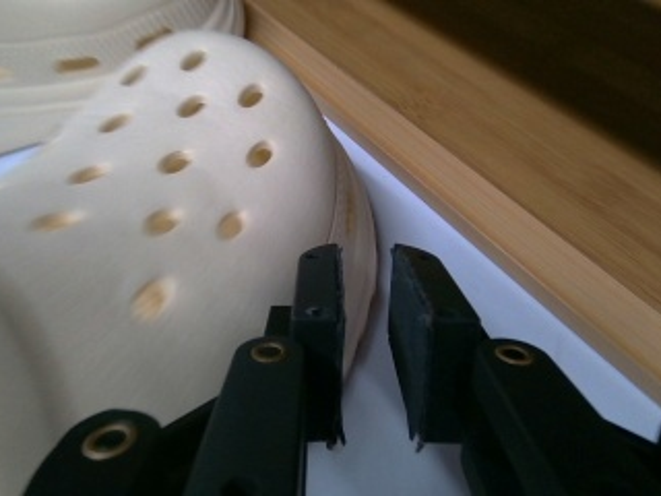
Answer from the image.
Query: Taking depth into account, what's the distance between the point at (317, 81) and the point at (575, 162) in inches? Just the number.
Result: 4.7
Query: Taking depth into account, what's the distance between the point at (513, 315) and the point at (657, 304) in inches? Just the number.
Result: 1.8
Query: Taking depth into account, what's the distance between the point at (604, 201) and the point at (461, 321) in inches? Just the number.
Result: 5.1
